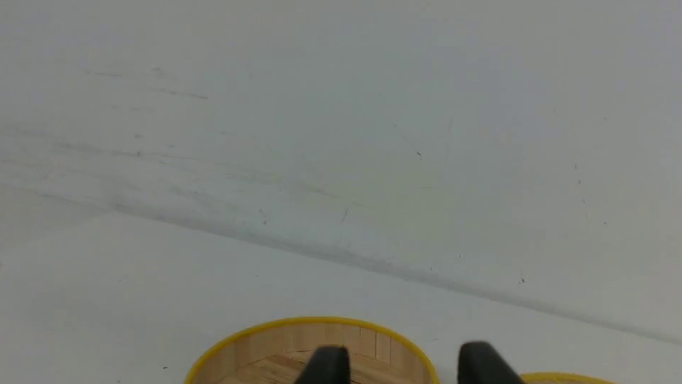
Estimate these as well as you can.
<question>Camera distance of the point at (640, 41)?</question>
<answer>661 mm</answer>
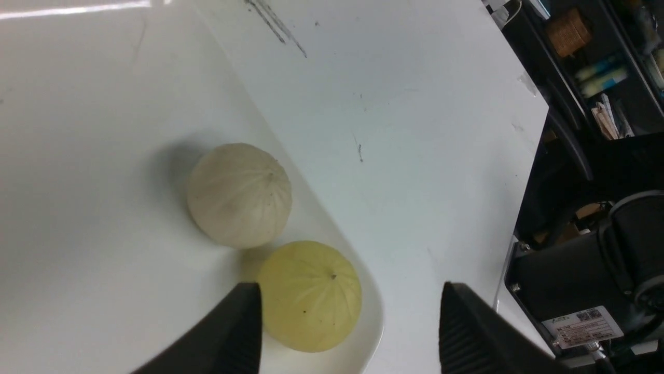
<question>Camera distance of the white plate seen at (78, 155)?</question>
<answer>186 mm</answer>
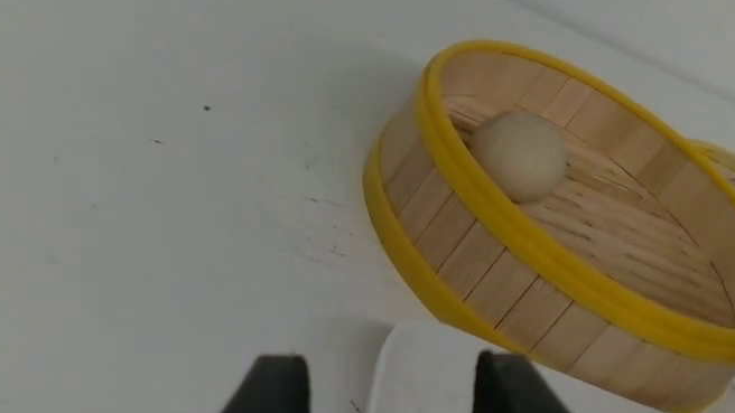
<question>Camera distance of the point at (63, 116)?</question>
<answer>443 mm</answer>
